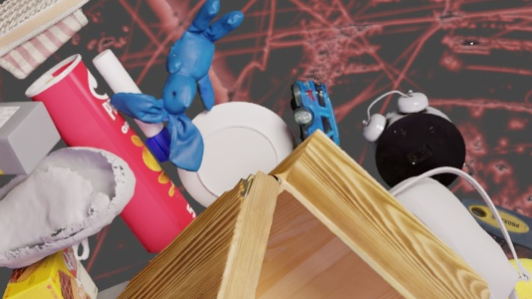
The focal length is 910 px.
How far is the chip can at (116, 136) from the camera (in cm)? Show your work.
Opposite edges: (48, 69), (176, 236)
Physical size across the view ≈ 22.4 cm
Size in the image = √((176 − 48)² + (236 − 69)²) = 210 px
Distance from the camera = focal length × physical size ÷ size in the image = 910 × 22.4 ÷ 210 = 97.1 cm
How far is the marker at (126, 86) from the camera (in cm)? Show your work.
Opposite edges: (98, 53), (168, 159)
Physical size across the view ≈ 13.7 cm
Size in the image = √((168 − 98)² + (159 − 53)²) = 127 px
Distance from the camera = focal length × physical size ÷ size in the image = 910 × 13.7 ÷ 127 = 98.2 cm
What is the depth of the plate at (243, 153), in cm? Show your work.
Opposite edges: (180, 179), (284, 121)
Physical size across the view ≈ 13.1 cm
Size in the image = √((284 − 180)² + (179 − 121)²) = 119 px
Distance from the camera = focal length × physical size ÷ size in the image = 910 × 13.1 ÷ 119 = 100.2 cm
